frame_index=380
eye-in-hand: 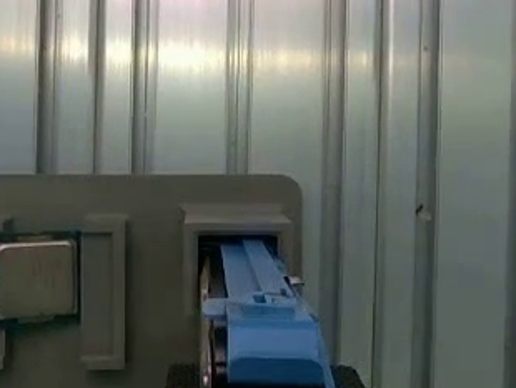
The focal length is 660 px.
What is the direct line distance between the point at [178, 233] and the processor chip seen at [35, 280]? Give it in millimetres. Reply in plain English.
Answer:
Roughly 59 millimeters in a straight line.
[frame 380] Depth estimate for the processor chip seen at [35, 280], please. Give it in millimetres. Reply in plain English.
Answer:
257 millimeters.
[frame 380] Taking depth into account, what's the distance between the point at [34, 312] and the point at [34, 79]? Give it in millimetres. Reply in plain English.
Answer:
I get 94 millimeters.
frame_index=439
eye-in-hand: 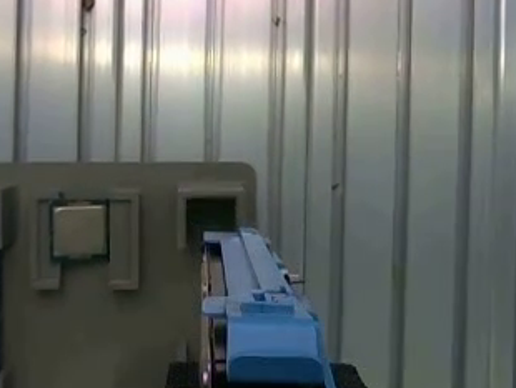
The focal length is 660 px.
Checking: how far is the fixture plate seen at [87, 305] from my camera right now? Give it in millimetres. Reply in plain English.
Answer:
I'd say 404 millimeters.
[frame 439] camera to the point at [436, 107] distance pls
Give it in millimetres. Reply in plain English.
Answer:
The camera is 419 millimeters from the point at [436, 107].
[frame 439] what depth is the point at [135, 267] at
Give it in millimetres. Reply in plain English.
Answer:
It's roughly 397 millimeters from the lens.
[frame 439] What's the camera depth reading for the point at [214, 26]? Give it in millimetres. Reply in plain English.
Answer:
Maybe 407 millimeters.
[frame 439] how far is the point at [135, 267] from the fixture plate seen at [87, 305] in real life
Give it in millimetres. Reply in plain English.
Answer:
Best guess: 40 millimeters.
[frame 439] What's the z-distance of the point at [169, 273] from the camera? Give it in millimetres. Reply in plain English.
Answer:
406 millimeters, roughly.
